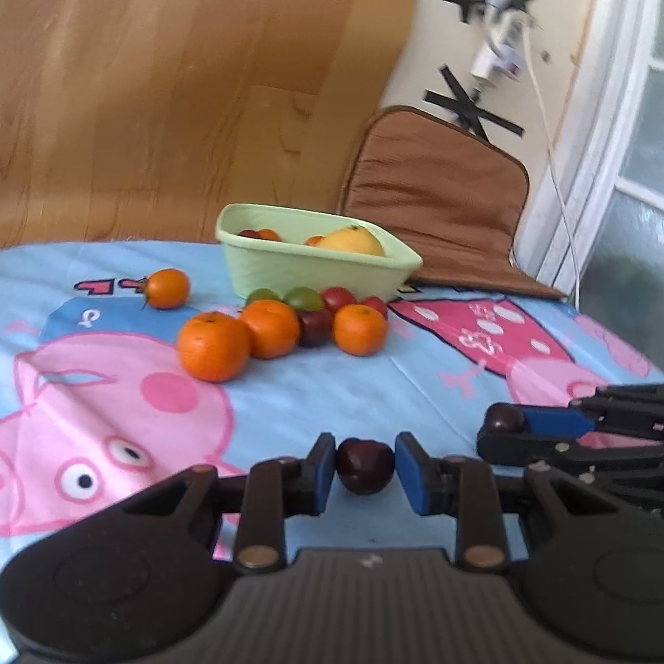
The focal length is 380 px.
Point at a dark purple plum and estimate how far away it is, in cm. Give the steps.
Position in the image: (364, 466)
Opposite edges: (360, 495), (367, 439)
Apparent size = √((367 - 360)² + (495 - 439)²) = 56 px
True size ≈ 2.3 cm
Distance = focal length · true size / apparent size = 380 · 2.3 / 56 = 15.6 cm
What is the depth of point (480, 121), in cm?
54.9
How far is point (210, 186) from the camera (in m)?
0.426
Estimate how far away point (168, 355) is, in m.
0.211
